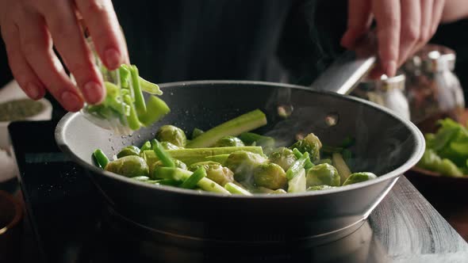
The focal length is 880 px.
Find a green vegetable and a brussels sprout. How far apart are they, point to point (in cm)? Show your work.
Green vegetable: pixel (198, 153), depth ≈ 70.2 cm
Brussels sprout: pixel (215, 172), depth ≈ 65.5 cm
Difference across the image ≈ 1.9 cm
Depth difference = 70.2 - 65.5 = 4.7 cm
Total distance = √(difference across the image² + depth difference²) = √(1.9² + 4.7²) = 5.1 cm
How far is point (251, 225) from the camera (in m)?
0.577
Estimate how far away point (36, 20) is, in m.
0.631
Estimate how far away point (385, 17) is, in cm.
81.6
